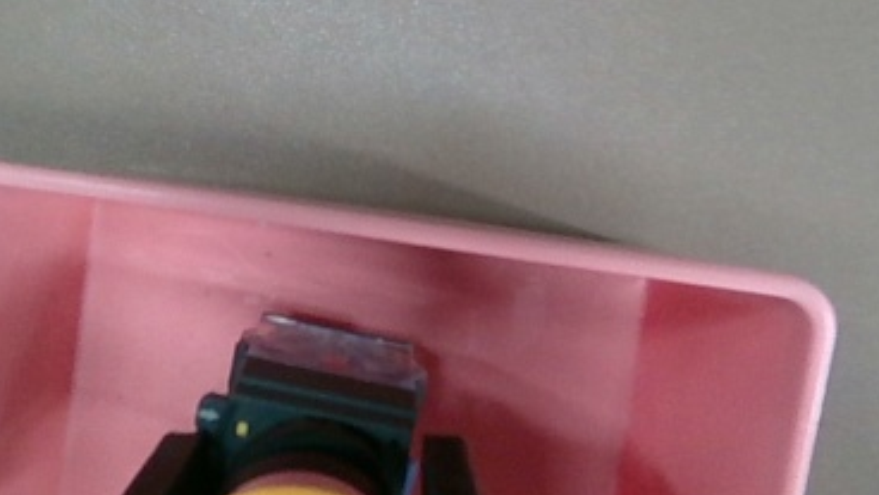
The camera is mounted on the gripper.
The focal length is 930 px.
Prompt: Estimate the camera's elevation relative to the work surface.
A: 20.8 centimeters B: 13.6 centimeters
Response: A

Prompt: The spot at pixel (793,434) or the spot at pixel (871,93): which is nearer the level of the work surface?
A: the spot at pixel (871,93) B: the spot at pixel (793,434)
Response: A

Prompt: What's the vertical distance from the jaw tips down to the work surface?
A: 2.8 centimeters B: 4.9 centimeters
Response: B

